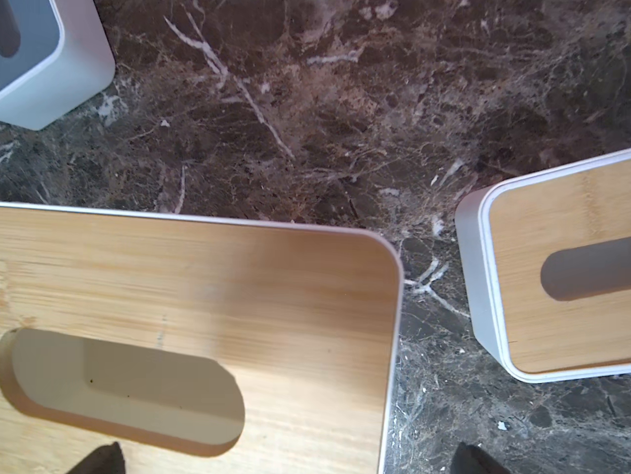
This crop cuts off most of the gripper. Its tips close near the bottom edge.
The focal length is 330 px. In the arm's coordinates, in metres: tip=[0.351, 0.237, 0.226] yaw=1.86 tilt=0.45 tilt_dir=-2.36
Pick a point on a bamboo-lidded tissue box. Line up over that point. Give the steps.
Bamboo-lidded tissue box: pixel (197, 341)
Where the gripper would land: (299, 426)
Offset right in the image ≈ -0.037 m
Offset up in the image ≈ 0.026 m
Image right, in the arm's axes = (cos(yaw), sin(yaw)) = (cos(1.86), sin(1.86)) = (-0.285, 0.958)
Image up, in the arm's axes = (-sin(yaw), cos(yaw)) = (-0.958, -0.285)
Move = offset right × image right + offset up × image up = -0.037 × (-0.285, 0.958) + 0.026 × (-0.958, -0.285) = (-0.014, -0.043) m
New position = tip + move = (0.351, 0.237) + (-0.014, -0.043) = (0.337, 0.194) m
Length of the move = √((-0.014)² + (-0.043)²) = 0.045 m
Lined up before moving (within 0.02 m)? 0.045 ≥ 0.02, so no
